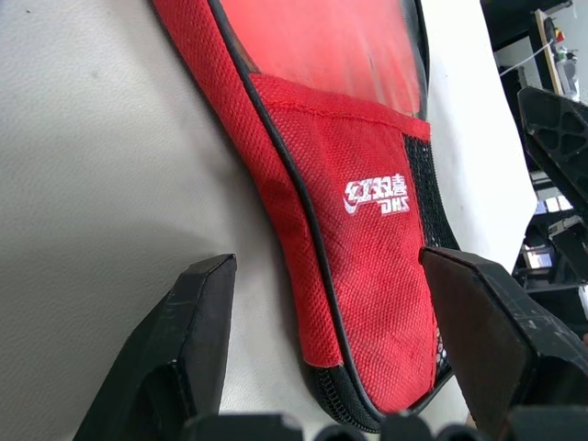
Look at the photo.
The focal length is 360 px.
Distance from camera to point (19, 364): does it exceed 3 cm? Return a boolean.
True

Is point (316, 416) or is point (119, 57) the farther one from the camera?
It's point (316, 416).

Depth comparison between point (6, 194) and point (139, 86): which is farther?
Farther: point (139, 86)

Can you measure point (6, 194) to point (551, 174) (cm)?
My estimate is 19 cm.

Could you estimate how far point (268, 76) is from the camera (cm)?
It's roughly 11 cm from the lens.

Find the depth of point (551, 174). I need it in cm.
Roughly 16 cm.

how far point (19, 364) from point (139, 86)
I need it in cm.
7 cm or so.

